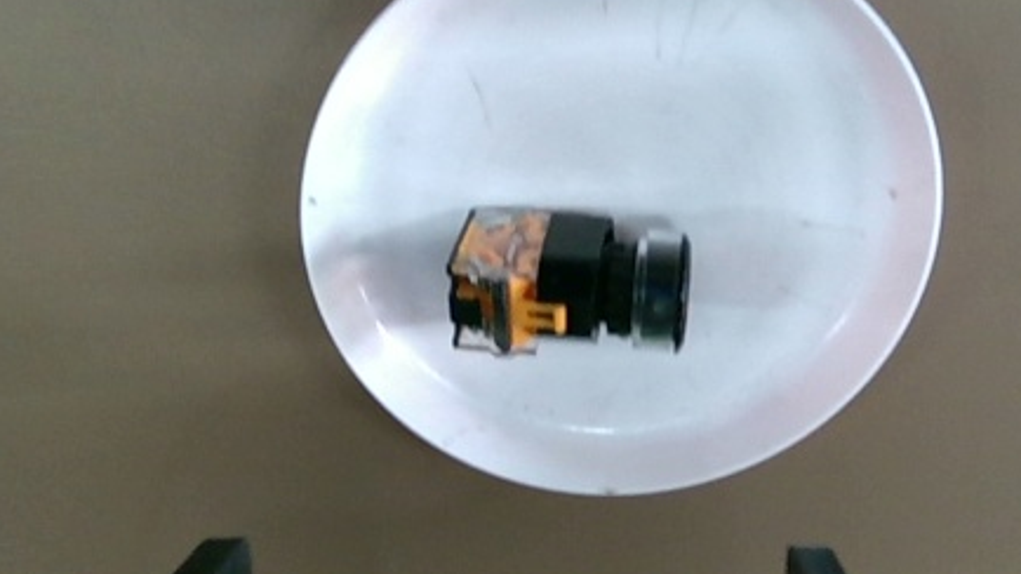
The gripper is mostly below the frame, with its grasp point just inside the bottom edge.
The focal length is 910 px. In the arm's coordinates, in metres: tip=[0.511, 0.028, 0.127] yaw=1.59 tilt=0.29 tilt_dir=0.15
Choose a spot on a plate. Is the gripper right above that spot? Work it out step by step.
Plate: at (641, 67)
Going straight down, the gripper lands at: (529, 315)
Offset right in the picture: about 0.034 m
Offset up in the picture: about 0.061 m
Picture right, in the arm's axes = (cos(yaw), sin(yaw)) = (cos(1.59), sin(1.59)) = (-0.019, 1.000)
Picture up, in the arm's axes = (-sin(yaw), cos(yaw)) = (-1.000, -0.019)
Move = offset right * picture right + offset up * picture up = 0.034 * (-0.019, 1.000) + 0.061 * (-1.000, -0.019) = (-0.062, 0.033) m
Target = tip + move = (0.511, 0.028) + (-0.062, 0.033) = (0.449, 0.061) m
Length of the move = sqrt((-0.062)^2 + 0.033^2) = 0.070 m
Lined up (within 0.02 m)? 0.070 >= 0.02, so no
